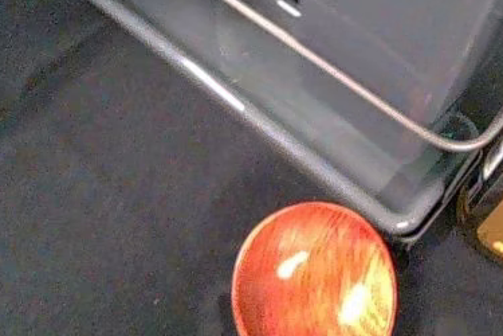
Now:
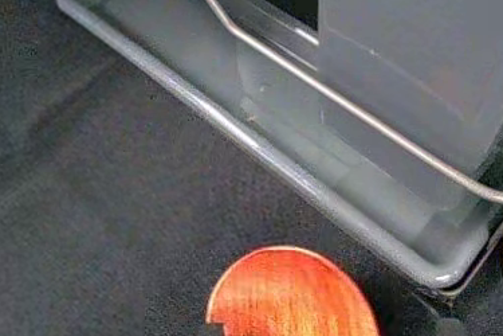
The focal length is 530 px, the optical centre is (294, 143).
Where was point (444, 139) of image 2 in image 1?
[405, 97]
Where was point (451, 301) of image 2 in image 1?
[408, 246]
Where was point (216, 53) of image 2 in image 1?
[202, 19]
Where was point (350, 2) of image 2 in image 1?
out of view
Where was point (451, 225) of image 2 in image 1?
[412, 178]
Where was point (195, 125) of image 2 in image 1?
[181, 86]
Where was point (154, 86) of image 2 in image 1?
[143, 48]
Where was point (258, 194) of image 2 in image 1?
[238, 149]
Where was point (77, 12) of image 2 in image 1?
out of view
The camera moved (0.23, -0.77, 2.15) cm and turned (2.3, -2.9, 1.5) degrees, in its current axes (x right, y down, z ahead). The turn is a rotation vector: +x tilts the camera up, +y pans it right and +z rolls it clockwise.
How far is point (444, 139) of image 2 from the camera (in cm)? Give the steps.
Match in image 1: (405, 97)
Lens distortion: small
With the camera's turn undone = (405, 97) rotated by (-2.3, 2.9, -1.5) degrees = (432, 115)
Shift in y = 115 − 139 = -24 px
Pixels from centre = 115 − 143 = -28 px
Depth = (focal length × move down − pixels from centre × move ahead) ÷ shift = (530 × (-0.77) − (-28) × 2.15) ÷ (-24) = (-408.1 − (-60.2)) ÷ (-24) = -347.9 ÷ (-24) = 14.5 cm
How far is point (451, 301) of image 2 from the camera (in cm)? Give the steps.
Match in image 1: (408, 246)
Lens distortion: small
With the camera's turn undone = (408, 246) rotated by (-2.3, 2.9, -1.5) degrees = (441, 266)
Shift in y = 266 − 301 = -35 px
Pixels from centre = 266 − 143 = 123 px
Depth = (focal length × move down − pixels from centre × move ahead) ÷ shift = (530 × (-0.77) − 123 × 2.15) ÷ (-35) = (-408.1 − 264.45) ÷ (-35) = -672.55 ÷ (-35) = 19.2 cm
